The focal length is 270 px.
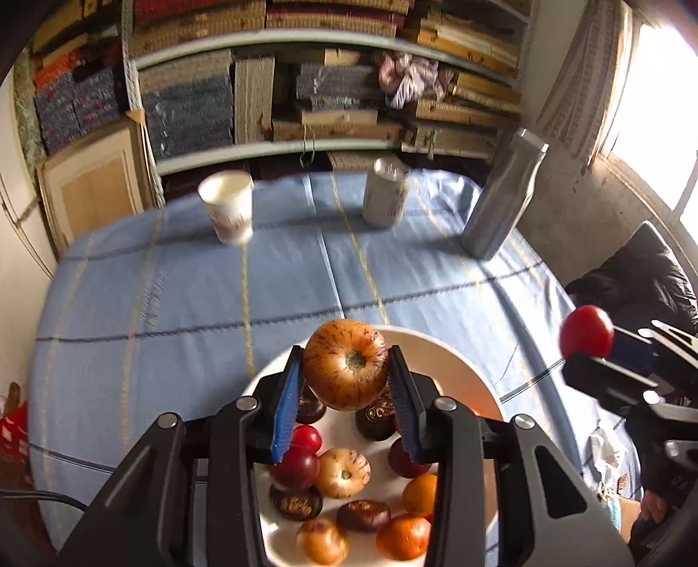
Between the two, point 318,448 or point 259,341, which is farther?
point 259,341

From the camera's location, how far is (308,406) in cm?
20.9

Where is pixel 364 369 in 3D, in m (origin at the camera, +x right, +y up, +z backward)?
(0.008, -0.033, -0.104)

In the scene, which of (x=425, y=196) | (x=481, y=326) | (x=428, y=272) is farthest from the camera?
(x=425, y=196)

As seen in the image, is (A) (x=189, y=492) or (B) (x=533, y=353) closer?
(A) (x=189, y=492)

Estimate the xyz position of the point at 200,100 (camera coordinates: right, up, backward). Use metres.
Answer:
(-0.587, 0.763, -0.775)

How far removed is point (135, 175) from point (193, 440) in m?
1.19

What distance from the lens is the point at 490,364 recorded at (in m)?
0.28

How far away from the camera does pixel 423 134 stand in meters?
1.09

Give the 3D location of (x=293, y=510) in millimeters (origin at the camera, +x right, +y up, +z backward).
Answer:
(-40, -171, -150)

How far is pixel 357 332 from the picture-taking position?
0.11m

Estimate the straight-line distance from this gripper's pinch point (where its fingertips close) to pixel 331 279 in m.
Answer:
0.21

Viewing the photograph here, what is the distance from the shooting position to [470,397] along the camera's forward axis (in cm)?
23.4

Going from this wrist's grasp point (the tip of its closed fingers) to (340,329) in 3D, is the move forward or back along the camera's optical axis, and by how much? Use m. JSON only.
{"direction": "back", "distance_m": 0.020}

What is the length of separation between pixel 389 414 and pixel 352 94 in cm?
120.4

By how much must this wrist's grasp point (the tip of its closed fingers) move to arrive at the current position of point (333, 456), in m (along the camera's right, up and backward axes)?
(-0.009, -0.095, -0.046)

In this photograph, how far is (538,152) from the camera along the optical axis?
9.68 inches

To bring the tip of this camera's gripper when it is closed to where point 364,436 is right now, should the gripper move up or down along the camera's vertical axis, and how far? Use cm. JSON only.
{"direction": "down", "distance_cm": 9.6}

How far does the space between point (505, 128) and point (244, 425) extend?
5.568ft

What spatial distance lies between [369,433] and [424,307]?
175mm

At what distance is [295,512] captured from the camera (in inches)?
5.89

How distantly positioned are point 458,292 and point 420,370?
142 millimetres

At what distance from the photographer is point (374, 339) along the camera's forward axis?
0.11m

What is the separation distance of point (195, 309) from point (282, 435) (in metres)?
0.27

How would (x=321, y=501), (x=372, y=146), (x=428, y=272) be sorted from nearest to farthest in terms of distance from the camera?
(x=321, y=501)
(x=428, y=272)
(x=372, y=146)

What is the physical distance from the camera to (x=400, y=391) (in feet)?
0.30

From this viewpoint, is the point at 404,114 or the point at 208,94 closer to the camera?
the point at 208,94
